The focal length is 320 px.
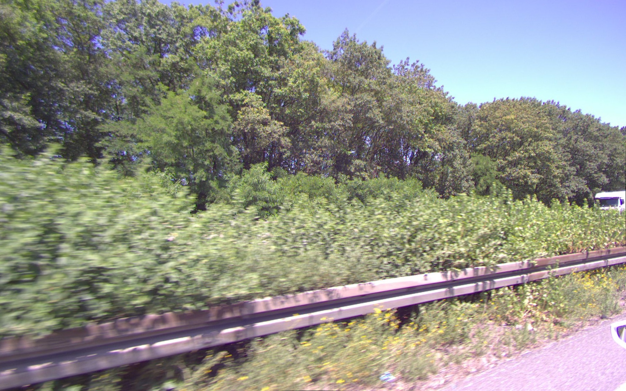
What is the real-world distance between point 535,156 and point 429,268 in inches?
2301

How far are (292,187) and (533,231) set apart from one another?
83.7ft

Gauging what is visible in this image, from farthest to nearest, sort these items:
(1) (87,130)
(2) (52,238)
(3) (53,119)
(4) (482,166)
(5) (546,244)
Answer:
(4) (482,166), (1) (87,130), (3) (53,119), (5) (546,244), (2) (52,238)

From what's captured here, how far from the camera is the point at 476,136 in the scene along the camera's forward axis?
5644 centimetres

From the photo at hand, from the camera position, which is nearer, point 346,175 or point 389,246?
point 389,246

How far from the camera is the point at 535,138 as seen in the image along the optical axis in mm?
52226

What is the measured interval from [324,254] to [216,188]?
2318 centimetres

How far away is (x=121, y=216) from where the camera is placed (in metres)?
2.16

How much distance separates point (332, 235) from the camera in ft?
12.4

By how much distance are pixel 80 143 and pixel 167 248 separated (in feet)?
139

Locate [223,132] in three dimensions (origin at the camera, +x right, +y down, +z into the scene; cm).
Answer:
(-754, -519, 2634)

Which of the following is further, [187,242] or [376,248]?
[376,248]

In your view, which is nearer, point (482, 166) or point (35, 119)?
point (35, 119)

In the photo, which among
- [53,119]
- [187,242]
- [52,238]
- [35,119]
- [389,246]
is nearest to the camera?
[52,238]

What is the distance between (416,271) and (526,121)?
5955cm

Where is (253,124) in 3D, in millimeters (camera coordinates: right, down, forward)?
(-5559, -6291, 28837)

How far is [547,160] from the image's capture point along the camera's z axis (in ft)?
174

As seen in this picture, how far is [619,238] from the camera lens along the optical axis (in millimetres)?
6182

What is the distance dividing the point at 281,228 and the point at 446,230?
198cm

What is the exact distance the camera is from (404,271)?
3.37m

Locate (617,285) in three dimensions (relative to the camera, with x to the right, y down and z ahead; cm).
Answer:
(542, 152, 577)

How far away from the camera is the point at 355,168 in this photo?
118 ft

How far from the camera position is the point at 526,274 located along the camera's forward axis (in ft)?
14.6
